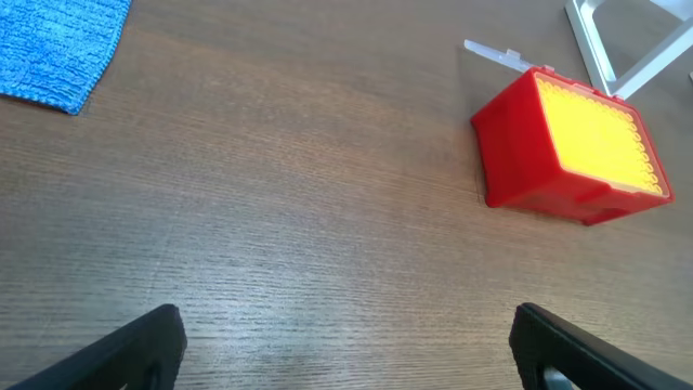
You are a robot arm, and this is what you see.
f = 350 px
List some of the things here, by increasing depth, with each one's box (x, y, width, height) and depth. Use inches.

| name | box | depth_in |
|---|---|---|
| blue cloth | [0, 0, 130, 115] | 6.7 |
| red pipette tip box | [471, 67, 204, 158] | 8.6 |
| silver metal stand | [565, 0, 128, 99] | 16.6 |

